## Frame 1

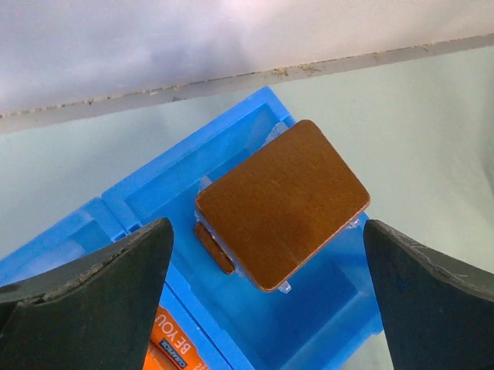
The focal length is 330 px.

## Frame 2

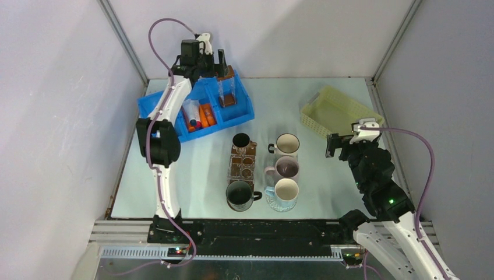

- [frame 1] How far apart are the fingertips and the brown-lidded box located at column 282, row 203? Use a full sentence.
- The straight-line distance between the gripper tips and the brown-lidded box located at column 282, row 203 is 1.0 inches.
